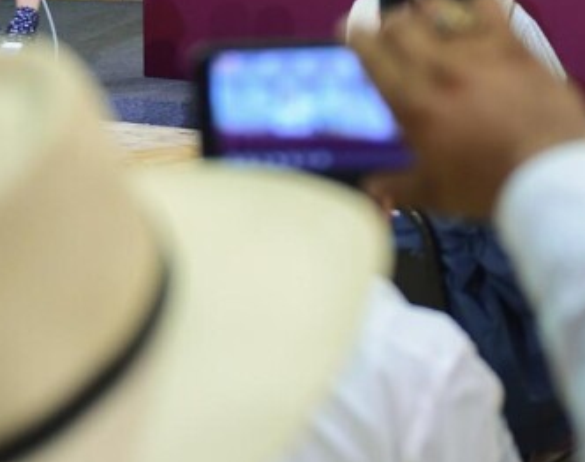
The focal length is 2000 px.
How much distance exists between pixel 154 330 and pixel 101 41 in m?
9.36

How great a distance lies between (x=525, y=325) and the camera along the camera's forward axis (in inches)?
109

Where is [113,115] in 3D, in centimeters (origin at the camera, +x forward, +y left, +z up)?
(842, 75, 48)

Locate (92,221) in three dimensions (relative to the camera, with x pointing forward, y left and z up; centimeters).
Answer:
(81, 8, 0)

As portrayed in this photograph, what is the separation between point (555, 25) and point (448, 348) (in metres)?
5.94

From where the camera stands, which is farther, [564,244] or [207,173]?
[207,173]

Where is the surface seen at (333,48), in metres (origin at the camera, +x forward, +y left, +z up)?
(1.33, -0.03, 0.12)

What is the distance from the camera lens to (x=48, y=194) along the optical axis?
30.8 inches

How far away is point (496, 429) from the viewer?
1.75 m

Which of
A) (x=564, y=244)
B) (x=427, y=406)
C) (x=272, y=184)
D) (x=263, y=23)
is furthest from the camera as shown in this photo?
(x=263, y=23)

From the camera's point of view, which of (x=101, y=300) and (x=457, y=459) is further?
(x=457, y=459)

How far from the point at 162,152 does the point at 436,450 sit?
600 centimetres

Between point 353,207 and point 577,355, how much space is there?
0.52 ft

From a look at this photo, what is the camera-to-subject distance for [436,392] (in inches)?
65.3

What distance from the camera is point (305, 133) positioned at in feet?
4.33

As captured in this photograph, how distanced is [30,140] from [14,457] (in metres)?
0.13

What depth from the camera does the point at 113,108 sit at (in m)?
8.40

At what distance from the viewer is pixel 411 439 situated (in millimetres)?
1651

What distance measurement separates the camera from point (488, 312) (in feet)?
8.96

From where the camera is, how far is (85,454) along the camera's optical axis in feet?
2.50

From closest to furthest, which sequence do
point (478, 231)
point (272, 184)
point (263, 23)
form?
point (272, 184)
point (478, 231)
point (263, 23)

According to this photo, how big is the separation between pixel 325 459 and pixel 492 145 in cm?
82
